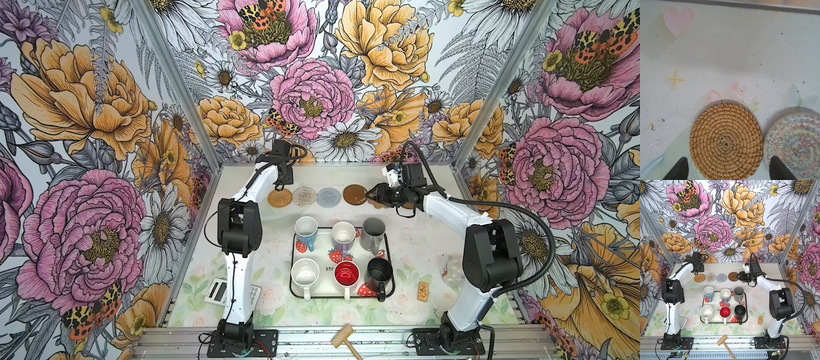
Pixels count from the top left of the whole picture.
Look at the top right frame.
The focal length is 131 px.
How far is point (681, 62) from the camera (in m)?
0.213
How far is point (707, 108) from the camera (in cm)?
20.2
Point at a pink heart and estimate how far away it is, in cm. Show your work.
Location: (678, 20)
Endpoints: (667, 27), (687, 8)
Size in the image = √((687 - 667)² + (27 - 8)²) = 28 px
True size ≈ 4.6 cm
Depth = focal length · true size / size in the image = 131 · 4.6 / 28 = 21.5 cm
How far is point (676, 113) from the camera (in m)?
0.206
